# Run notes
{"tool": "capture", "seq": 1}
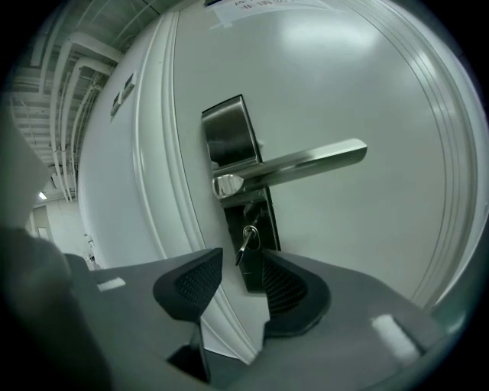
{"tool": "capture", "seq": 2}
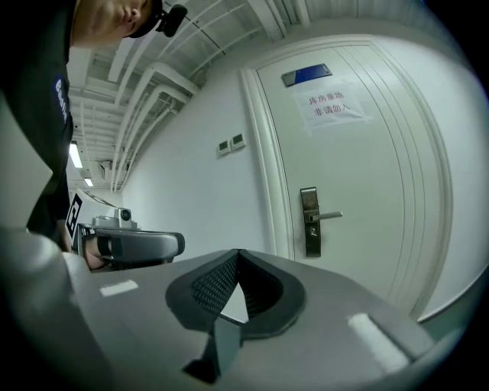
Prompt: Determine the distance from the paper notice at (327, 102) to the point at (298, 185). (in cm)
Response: 45.6 cm

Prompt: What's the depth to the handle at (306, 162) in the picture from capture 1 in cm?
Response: 7.5 cm

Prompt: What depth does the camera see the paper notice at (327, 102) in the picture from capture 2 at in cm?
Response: 40.9 cm

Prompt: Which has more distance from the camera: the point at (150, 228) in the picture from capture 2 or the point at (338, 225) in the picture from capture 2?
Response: the point at (150, 228) in the picture from capture 2

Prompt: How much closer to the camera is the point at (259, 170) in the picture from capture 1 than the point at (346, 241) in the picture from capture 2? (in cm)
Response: 32.2 cm

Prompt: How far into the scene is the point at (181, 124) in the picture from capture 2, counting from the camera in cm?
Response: 99.9 cm

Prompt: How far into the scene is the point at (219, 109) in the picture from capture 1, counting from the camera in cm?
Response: 14.6 cm

